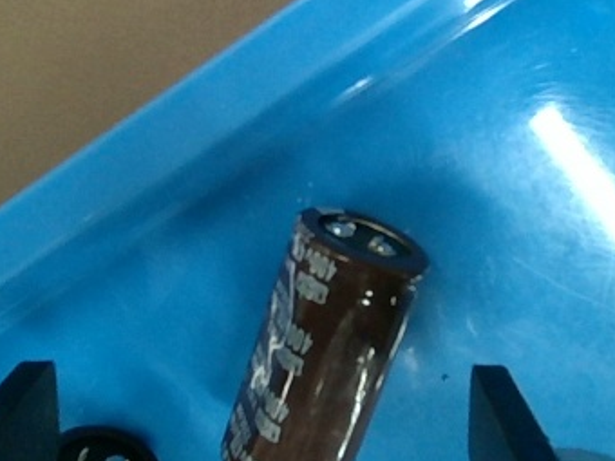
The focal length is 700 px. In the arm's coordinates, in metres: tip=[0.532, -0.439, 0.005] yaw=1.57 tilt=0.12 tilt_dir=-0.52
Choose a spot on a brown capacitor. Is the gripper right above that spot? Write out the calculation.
Brown capacitor: pixel (324, 362)
Where the gripper would land: (263, 402)
Gap right in the picture ~ 0.016 m
Gap up in the picture ~ 0.022 m
Picture right, in the arm's axes = (cos(yaw), sin(yaw)) = (cos(1.57), sin(1.57)) = (0.001, 1.000)
Picture up, in the arm's axes = (-sin(yaw), cos(yaw)) = (-1.000, 0.001)
Move = gap right * picture right + gap up * picture up = 0.016 * (0.001, 1.000) + 0.022 * (-1.000, 0.001) = (-0.022, 0.016) m
Target = tip + move = (0.532, -0.439) + (-0.022, 0.016) = (0.510, -0.423) m
Distance to move = sqrt((-0.022)**2 + 0.016**2) = 0.027 m
Lined up (within 0.02 m)? 0.027 >= 0.02, so no
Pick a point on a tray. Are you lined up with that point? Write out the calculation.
Tray: pixel (266, 85)
Where the gripper would land: (263, 402)
Gap right in the picture ~ 0.006 m
Gap up in the picture ~ 0.077 m
Picture right, in the arm's axes = (cos(yaw), sin(yaw)) = (cos(1.57), sin(1.57)) = (0.001, 1.000)
Picture up, in the arm's axes = (-sin(yaw), cos(yaw)) = (-1.000, 0.001)
Move = gap right * picture right + gap up * picture up = 0.006 * (0.001, 1.000) + 0.077 * (-1.000, 0.001) = (-0.077, 0.006) m
Target = tip + move = (0.532, -0.439) + (-0.077, 0.006) = (0.455, -0.433) m
Distance to move = sqrt((-0.077)**2 + 0.006**2) = 0.077 m
Lined up (within 0.02 m)? 0.077 >= 0.02, so no
